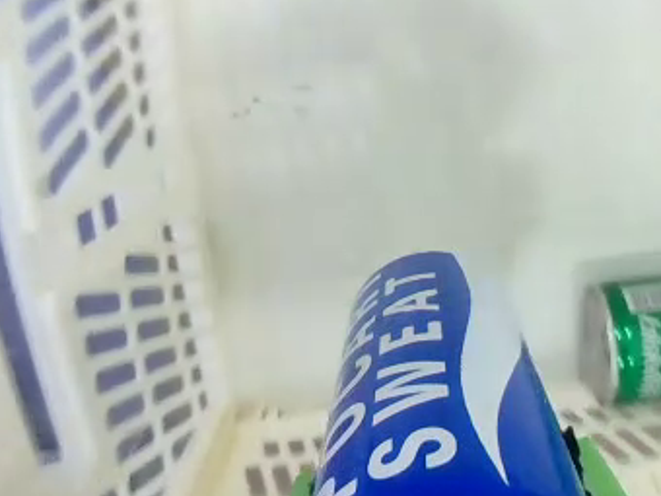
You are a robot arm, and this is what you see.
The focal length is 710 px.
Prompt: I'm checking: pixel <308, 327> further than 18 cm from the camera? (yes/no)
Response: Yes

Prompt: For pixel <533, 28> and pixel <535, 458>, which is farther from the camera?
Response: pixel <533, 28>

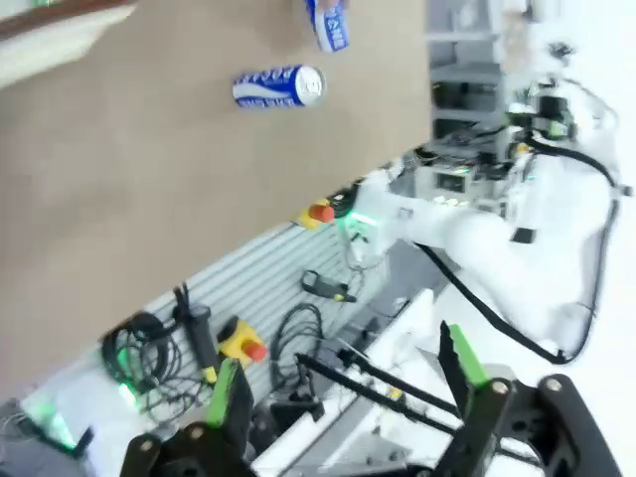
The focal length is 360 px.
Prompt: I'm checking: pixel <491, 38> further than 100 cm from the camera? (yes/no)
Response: Yes

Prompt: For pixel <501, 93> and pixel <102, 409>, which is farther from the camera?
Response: pixel <501, 93>

